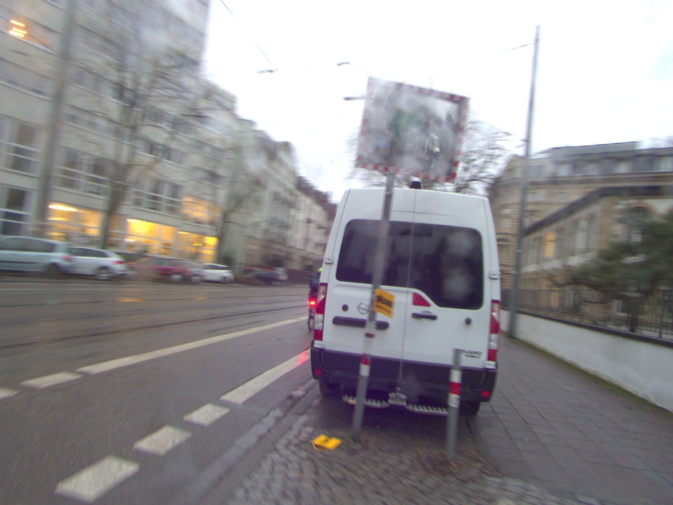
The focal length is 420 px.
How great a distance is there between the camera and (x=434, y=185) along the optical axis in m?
3.81

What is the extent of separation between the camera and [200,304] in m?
14.0

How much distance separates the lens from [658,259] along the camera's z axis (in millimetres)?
15790

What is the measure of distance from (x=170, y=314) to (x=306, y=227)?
6892 centimetres

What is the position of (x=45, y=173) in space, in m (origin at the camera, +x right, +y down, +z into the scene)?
(-17.66, -4.62, 25.76)

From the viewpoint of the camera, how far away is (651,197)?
21601mm

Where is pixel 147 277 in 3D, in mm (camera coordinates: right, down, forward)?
(-10678, 1393, 23755)

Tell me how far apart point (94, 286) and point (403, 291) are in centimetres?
1571

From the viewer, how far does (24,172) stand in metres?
25.2

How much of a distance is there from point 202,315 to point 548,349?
955 centimetres

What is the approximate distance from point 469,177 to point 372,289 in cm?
155

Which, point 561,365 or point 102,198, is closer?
point 561,365

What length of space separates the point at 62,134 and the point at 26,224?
26.0 ft

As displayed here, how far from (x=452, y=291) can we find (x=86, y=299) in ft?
35.2

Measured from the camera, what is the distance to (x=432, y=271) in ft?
14.0

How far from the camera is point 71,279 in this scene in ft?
60.4

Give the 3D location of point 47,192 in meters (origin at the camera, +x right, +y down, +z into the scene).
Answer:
(-20.30, -4.06, 29.79)

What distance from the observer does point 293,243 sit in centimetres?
7296

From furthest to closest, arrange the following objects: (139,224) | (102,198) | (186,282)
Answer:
(139,224)
(102,198)
(186,282)

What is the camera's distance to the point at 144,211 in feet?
119

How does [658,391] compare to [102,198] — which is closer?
[658,391]

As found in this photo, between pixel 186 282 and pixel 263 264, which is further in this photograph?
pixel 263 264

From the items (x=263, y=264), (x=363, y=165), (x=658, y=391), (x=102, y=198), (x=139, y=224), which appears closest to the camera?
(x=363, y=165)
